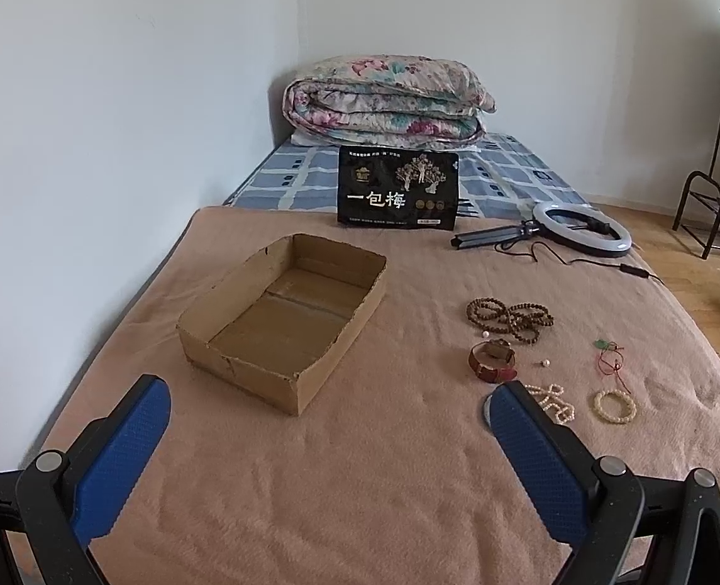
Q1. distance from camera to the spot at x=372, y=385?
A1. 17.0 inches.

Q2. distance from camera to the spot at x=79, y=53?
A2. 12.8 inches.

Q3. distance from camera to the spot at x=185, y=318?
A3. 16.6 inches.

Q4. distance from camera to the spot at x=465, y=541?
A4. 11.1 inches.

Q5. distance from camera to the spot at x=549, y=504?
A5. 3.0 inches.

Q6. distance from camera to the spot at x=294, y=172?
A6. 42.4 inches.

